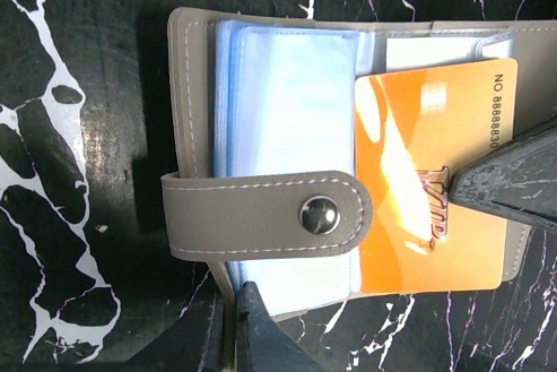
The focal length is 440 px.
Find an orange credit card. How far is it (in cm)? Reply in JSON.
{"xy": [427, 121], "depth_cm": 15.6}
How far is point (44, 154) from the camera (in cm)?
11.6
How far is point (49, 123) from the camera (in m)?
0.114
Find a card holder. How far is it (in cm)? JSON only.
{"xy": [545, 43], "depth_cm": 15.5}
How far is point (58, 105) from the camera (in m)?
0.114
